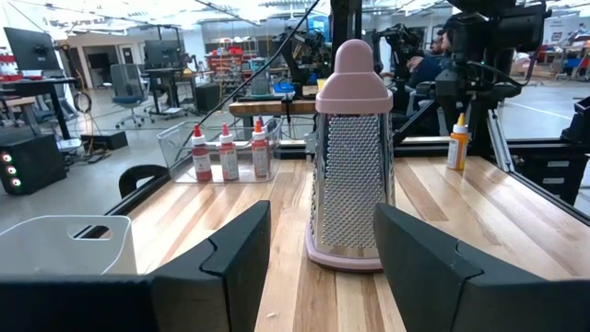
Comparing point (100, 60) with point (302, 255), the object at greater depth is point (100, 60).
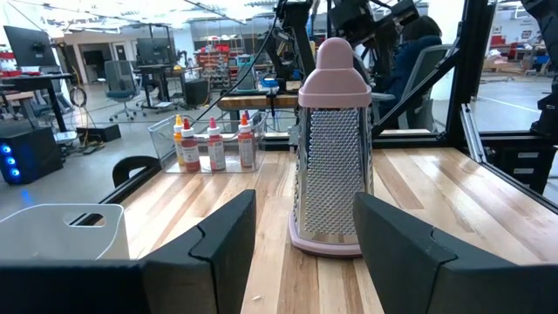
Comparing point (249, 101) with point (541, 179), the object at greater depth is point (249, 101).
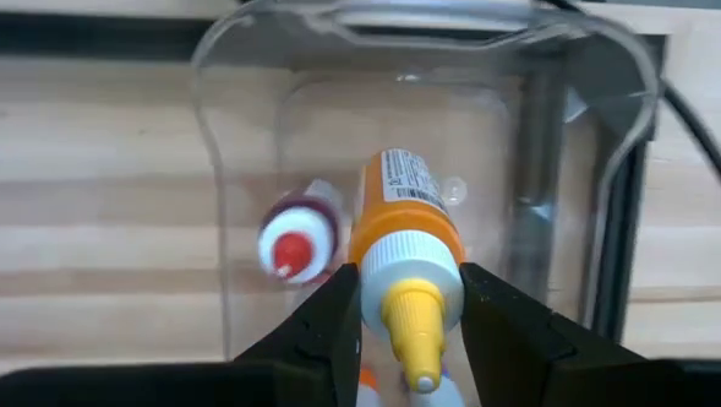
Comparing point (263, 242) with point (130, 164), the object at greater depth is point (130, 164).
